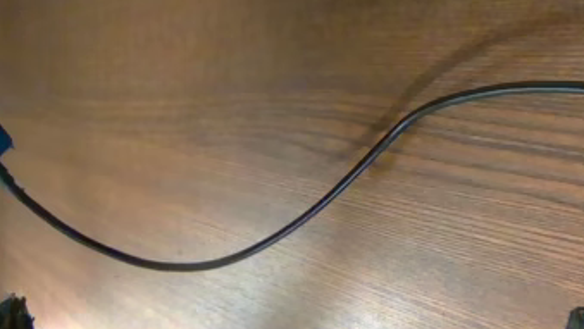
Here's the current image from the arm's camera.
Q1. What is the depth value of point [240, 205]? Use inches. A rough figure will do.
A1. 16 inches

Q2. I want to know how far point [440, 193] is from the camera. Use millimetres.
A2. 276 millimetres

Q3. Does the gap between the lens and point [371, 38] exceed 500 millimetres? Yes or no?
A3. no

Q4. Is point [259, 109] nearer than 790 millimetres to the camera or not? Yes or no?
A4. yes

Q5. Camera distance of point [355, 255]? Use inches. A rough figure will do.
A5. 13 inches

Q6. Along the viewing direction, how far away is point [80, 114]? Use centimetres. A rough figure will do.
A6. 59 centimetres

